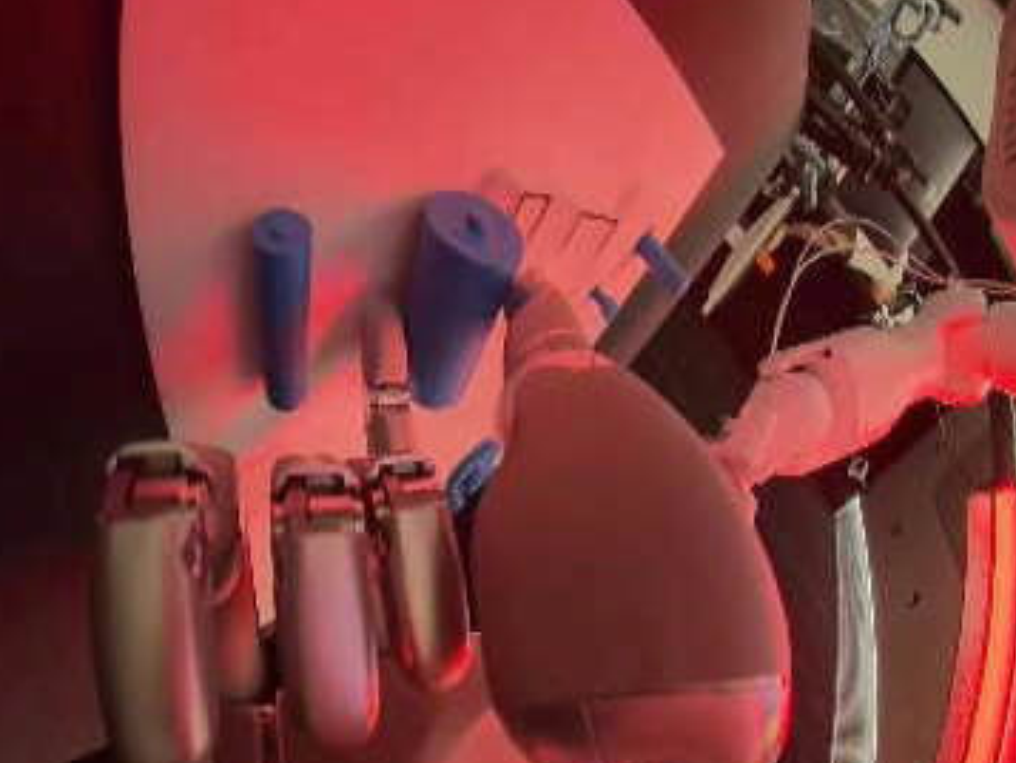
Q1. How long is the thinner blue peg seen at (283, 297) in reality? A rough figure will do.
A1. My estimate is 5 centimeters.

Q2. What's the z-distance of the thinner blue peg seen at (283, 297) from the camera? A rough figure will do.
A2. About 8 centimeters from the camera.

